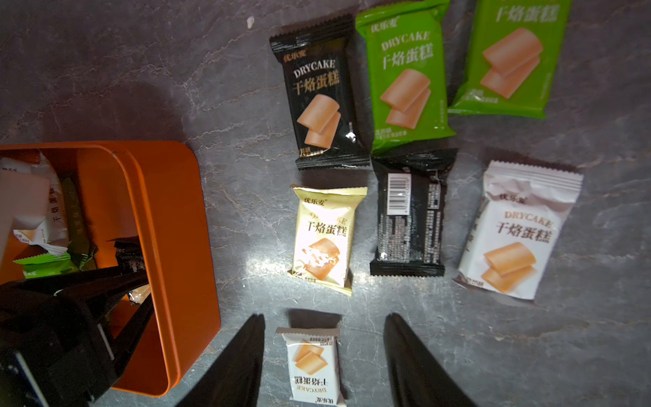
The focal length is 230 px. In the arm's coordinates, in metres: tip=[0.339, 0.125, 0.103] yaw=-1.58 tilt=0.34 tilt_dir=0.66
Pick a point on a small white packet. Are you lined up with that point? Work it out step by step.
Small white packet: pixel (313, 358)
Where the gripper would land: (345, 250)
Error right in the image ≈ -0.026 m
Error up in the image ≈ -0.096 m
Image right, in the arm's axes = (cos(yaw), sin(yaw)) = (cos(-1.58), sin(-1.58)) = (-0.009, -1.000)
Image up, in the arm's axes = (-sin(yaw), cos(yaw)) = (1.000, -0.009)
Move = error right * image right + error up * image up = -0.026 * (-0.009, -1.000) + (-0.096) * (1.000, -0.009) = (-0.096, 0.027) m
Target = tip + move = (0.339, 0.125) + (-0.096, 0.027) = (0.243, 0.152) m
Distance to move = sqrt((-0.096)^2 + 0.027^2) = 0.100 m
Lined up (within 0.02 m)? 0.100 >= 0.02, so no
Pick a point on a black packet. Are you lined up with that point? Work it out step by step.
Black packet: pixel (308, 50)
Where the gripper would land: (345, 250)
Error right in the image ≈ -0.026 m
Error up in the image ≈ 0.127 m
Image right, in the arm's axes = (cos(yaw), sin(yaw)) = (cos(-1.58), sin(-1.58)) = (-0.009, -1.000)
Image up, in the arm's axes = (-sin(yaw), cos(yaw)) = (1.000, -0.009)
Move = error right * image right + error up * image up = -0.026 * (-0.009, -1.000) + 0.127 * (1.000, -0.009) = (0.127, 0.025) m
Target = tip + move = (0.339, 0.125) + (0.127, 0.025) = (0.466, 0.150) m
Distance to move = sqrt(0.127^2 + 0.025^2) = 0.129 m
Lined up (within 0.02 m)? 0.129 >= 0.02, so no
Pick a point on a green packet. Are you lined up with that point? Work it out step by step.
Green packet: pixel (516, 40)
Where the gripper would land: (345, 250)
Error right in the image ≈ 0.090 m
Error up in the image ≈ 0.124 m
Image right, in the arm's axes = (cos(yaw), sin(yaw)) = (cos(-1.58), sin(-1.58)) = (-0.009, -1.000)
Image up, in the arm's axes = (-sin(yaw), cos(yaw)) = (1.000, -0.009)
Move = error right * image right + error up * image up = 0.090 * (-0.009, -1.000) + 0.124 * (1.000, -0.009) = (0.123, -0.091) m
Target = tip + move = (0.339, 0.125) + (0.123, -0.091) = (0.462, 0.034) m
Distance to move = sqrt(0.123^2 + (-0.091)^2) = 0.153 m
Lined up (within 0.02 m)? 0.153 >= 0.02, so no
